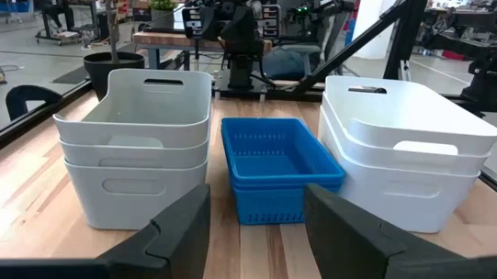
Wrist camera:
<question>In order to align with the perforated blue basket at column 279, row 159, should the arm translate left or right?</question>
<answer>I'm going with right.</answer>
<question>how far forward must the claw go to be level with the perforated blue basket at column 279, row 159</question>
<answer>The perforated blue basket at column 279, row 159 is 33.0 cm ahead.</answer>
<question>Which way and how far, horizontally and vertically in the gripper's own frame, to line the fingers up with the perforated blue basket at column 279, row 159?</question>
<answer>Go 5.9 cm to the right and 12.0 cm down.</answer>
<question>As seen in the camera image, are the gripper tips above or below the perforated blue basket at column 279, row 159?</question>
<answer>In the camera image, the gripper tips are below the perforated blue basket at column 279, row 159.</answer>
